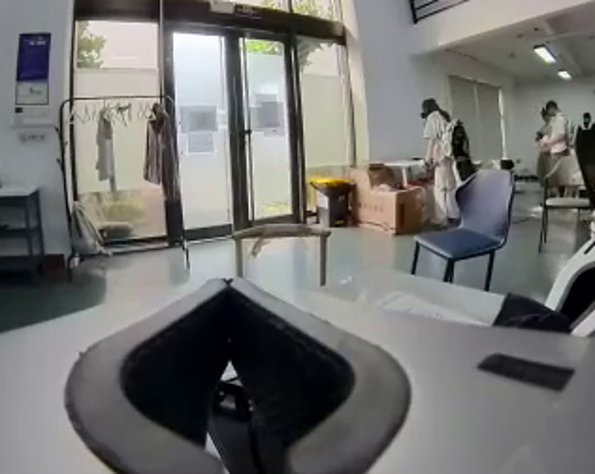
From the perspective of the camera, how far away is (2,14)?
3.428 feet

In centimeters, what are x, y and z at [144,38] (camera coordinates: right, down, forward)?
(-146.8, -190.3, 204.0)

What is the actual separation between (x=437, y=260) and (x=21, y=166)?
3.496 metres

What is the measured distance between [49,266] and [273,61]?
3.213 meters

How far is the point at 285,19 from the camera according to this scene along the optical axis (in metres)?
2.786

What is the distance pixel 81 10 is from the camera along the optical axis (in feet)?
5.143

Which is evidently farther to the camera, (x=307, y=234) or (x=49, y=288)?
(x=49, y=288)

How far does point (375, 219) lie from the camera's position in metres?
3.410

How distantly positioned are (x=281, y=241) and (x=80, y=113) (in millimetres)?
2332

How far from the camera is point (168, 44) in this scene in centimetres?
217.3

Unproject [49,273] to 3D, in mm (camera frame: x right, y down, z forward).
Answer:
(-1982, 458, 1890)

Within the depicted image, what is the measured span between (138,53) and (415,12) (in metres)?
4.208

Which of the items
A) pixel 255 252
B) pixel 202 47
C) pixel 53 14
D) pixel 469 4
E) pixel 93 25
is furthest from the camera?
pixel 469 4

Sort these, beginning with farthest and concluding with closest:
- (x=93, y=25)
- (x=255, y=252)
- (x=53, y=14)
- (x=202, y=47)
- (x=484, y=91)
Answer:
1. (x=484, y=91)
2. (x=202, y=47)
3. (x=93, y=25)
4. (x=53, y=14)
5. (x=255, y=252)

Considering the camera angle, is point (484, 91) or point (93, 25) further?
point (484, 91)

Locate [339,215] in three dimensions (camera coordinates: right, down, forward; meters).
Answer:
(0.516, -0.251, 3.576)

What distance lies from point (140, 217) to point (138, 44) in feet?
5.836

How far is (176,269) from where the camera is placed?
2.309 metres

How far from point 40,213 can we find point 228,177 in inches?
74.62

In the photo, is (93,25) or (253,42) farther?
(253,42)

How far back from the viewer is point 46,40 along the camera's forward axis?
1368mm

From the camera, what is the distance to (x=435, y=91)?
14.218ft

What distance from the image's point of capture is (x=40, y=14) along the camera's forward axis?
1.247m
